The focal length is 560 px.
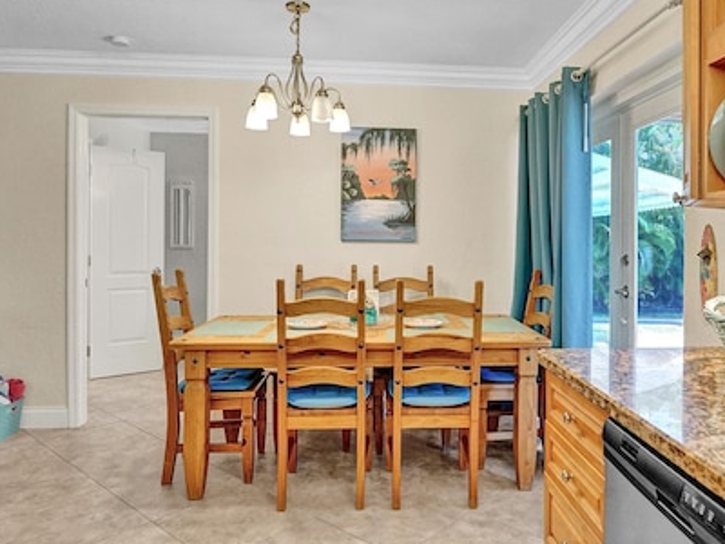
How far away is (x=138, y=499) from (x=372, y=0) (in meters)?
2.64

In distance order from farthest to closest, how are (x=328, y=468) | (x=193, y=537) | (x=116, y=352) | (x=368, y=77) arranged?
(x=116, y=352) > (x=368, y=77) > (x=328, y=468) > (x=193, y=537)

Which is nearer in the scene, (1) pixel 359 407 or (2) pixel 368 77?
(1) pixel 359 407

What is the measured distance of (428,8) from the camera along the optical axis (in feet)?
9.13

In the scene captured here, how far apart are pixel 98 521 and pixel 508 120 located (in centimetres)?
330

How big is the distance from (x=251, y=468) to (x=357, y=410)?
2.22 ft

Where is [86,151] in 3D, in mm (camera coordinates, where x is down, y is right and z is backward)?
(-817, -1833, -3910)

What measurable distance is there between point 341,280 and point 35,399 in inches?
84.4

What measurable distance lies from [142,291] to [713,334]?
4756 mm

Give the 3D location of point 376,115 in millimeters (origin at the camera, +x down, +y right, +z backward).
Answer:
(-1091, 105, -3850)

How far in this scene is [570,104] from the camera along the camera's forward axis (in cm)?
290

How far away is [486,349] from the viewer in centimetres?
269

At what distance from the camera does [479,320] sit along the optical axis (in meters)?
2.47

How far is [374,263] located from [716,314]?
2.68 metres

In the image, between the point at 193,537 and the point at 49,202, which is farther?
the point at 49,202

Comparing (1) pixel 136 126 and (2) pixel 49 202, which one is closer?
(2) pixel 49 202

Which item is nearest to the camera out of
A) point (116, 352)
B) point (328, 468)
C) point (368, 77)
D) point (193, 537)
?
point (193, 537)

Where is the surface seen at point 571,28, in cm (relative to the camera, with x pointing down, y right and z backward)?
(-133, 114, -291)

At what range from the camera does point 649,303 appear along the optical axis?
268 cm

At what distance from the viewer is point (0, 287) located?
389cm

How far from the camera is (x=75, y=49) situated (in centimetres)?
366

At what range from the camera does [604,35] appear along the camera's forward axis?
2.69 metres

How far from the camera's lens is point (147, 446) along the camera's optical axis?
3.52 meters
